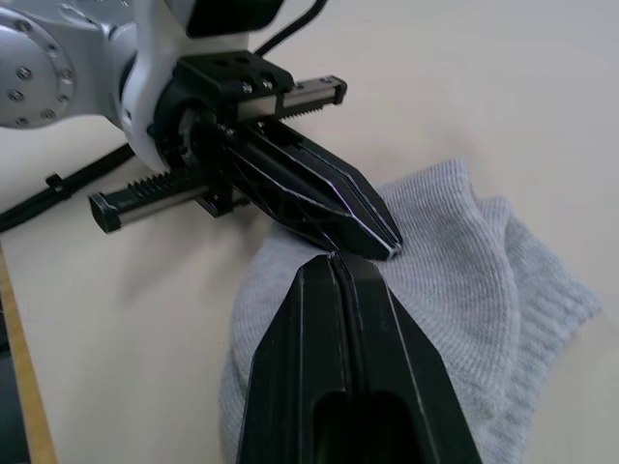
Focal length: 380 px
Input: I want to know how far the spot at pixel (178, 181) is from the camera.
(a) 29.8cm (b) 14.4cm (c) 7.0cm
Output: b
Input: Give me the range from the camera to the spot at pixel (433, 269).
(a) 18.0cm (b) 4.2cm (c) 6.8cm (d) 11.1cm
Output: d
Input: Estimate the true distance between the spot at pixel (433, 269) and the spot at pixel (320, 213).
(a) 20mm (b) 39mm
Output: b
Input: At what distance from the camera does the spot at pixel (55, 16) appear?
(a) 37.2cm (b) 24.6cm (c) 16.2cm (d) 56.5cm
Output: c
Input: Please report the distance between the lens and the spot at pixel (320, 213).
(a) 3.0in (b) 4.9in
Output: b
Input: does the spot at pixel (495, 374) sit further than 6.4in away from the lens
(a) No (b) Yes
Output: a
